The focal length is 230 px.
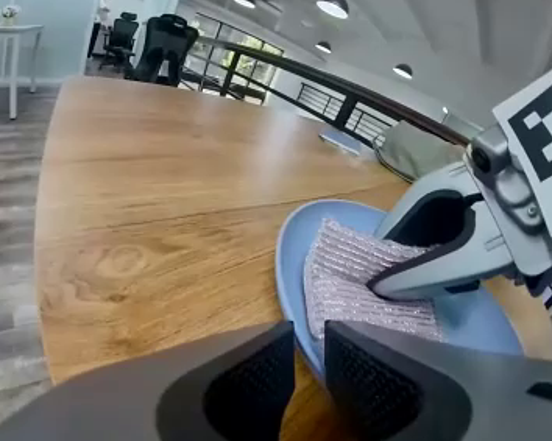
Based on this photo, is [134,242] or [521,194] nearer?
[521,194]

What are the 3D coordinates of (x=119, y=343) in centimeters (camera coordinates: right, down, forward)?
(-8.1, 6.3, 10.5)

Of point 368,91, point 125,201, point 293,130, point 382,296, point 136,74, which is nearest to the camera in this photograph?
point 382,296

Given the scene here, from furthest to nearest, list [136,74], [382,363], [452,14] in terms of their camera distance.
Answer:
[452,14], [136,74], [382,363]

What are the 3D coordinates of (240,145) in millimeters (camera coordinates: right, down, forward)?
(-60, -123, 380)

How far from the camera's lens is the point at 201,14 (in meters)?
4.655

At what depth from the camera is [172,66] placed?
199.0cm

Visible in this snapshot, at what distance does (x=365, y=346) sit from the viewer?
7.7cm

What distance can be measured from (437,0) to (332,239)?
214.42 inches

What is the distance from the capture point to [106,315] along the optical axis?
11.3cm

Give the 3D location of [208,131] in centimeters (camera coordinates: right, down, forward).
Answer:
(-11.8, -14.9, 38.4)

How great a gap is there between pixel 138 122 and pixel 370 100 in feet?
3.376

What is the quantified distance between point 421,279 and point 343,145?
2.041 ft

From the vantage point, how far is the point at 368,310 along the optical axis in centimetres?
14.9

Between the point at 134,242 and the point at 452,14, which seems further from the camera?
the point at 452,14

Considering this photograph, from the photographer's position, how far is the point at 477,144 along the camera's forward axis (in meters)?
0.108

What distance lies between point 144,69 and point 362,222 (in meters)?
2.514

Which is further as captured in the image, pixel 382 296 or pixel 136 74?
pixel 136 74

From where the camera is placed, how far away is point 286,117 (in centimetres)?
75.4

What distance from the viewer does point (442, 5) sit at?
8.633 feet

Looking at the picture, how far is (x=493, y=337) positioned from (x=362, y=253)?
0.150 meters

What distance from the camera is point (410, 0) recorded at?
2991 mm

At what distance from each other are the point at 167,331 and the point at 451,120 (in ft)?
23.368
